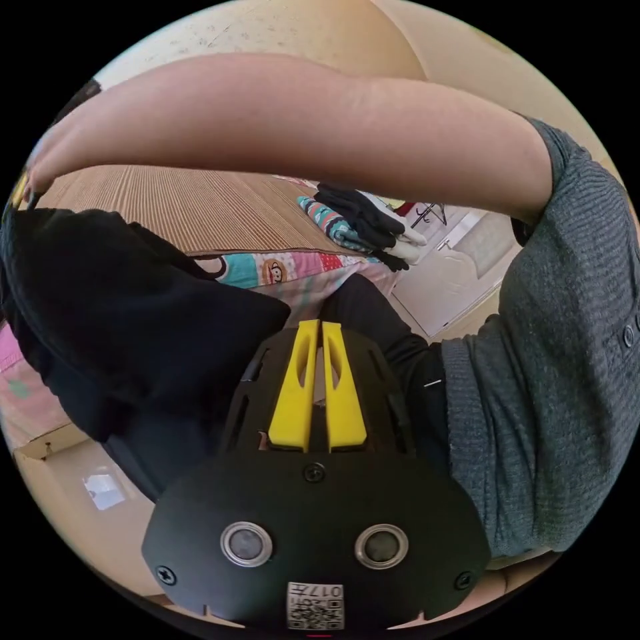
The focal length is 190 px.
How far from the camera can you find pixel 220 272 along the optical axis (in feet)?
0.97

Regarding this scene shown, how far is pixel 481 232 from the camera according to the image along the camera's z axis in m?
1.53

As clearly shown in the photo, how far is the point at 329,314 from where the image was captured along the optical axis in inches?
22.20

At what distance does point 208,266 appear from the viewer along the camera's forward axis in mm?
284

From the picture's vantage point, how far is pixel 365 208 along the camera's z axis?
61.8 cm

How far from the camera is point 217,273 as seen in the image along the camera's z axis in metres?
0.29

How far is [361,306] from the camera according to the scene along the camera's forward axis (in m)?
0.51

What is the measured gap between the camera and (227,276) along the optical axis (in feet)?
1.00

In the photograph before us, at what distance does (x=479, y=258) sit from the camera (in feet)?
5.41
